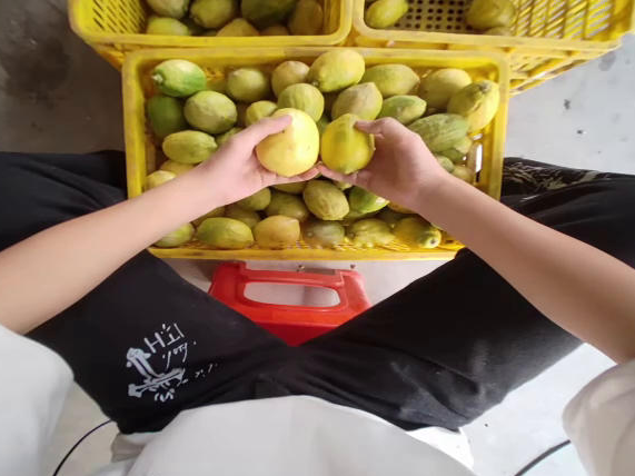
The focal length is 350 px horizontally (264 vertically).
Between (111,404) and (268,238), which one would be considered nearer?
(111,404)

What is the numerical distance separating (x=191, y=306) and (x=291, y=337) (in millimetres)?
157

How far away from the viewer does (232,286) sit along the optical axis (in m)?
0.586

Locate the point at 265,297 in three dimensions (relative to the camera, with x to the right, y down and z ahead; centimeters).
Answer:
(-11.2, 16.9, 72.8)

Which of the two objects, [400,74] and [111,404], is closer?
[111,404]

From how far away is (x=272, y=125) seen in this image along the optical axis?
0.972 feet

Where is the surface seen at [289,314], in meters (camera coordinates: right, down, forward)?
(-0.041, 0.145, 0.491)

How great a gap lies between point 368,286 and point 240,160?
1.670 ft

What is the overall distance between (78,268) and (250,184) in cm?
18.3

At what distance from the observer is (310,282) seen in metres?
0.629

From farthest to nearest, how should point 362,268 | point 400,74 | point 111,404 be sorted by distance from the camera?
1. point 362,268
2. point 400,74
3. point 111,404

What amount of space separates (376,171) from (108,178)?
35.3 centimetres

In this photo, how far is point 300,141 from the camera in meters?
0.314

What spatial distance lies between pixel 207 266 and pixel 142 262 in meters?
0.403

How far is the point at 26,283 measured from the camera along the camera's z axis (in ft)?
0.643

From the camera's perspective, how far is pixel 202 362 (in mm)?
329

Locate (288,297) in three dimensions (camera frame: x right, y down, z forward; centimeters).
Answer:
(-6.5, 16.8, 73.2)

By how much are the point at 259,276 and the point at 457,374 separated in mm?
380

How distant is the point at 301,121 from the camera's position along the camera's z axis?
31.4 centimetres

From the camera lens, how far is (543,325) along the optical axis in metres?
0.299

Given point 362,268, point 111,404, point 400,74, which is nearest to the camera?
point 111,404

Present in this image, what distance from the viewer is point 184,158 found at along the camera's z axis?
43.9 cm

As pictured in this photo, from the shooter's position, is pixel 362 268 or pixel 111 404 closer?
pixel 111 404
